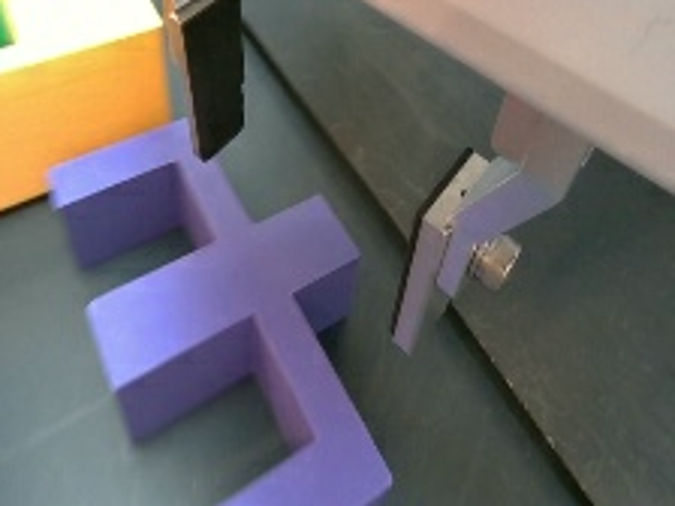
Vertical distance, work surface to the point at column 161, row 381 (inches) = 1
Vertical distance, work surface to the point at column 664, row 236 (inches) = 2
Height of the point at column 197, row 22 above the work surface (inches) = 4
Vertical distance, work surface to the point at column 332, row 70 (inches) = 1
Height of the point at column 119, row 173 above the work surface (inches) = 1
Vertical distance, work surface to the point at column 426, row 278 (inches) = 3
